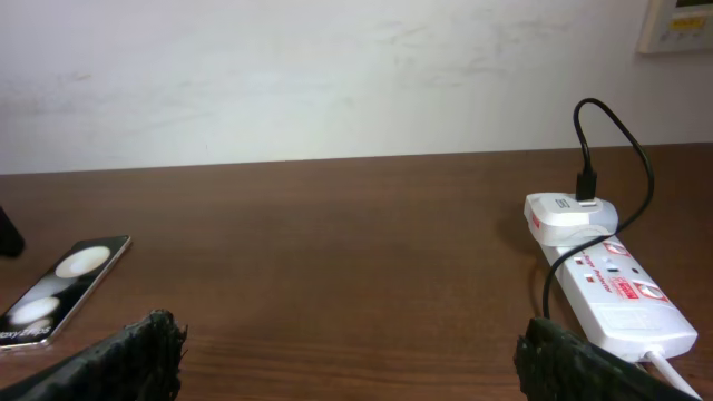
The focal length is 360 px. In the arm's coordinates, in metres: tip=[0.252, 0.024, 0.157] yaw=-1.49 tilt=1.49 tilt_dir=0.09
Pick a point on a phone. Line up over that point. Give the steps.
Phone: at (33, 321)
Spot straight below the gripper: below the image
Gap right in the image ≈ -0.324 m
Gap up in the image ≈ 0.173 m
Image right, in the arm's axes = (cos(yaw), sin(yaw)) = (cos(-1.49), sin(-1.49)) = (0.081, -0.997)
Image up, in the arm's axes = (-sin(yaw), cos(yaw)) = (0.997, 0.081)
Move = gap right × image right + gap up × image up = -0.324 × (0.081, -0.997) + 0.173 × (0.997, 0.081) = (0.146, 0.337) m
Goal = tip + move = (0.252, 0.024) + (0.146, 0.337) = (0.398, 0.361) m
Distance to move = √(0.146² + 0.337²) = 0.367 m
Already lined up (within 0.02 m)? 0.367 ≥ 0.02, so no
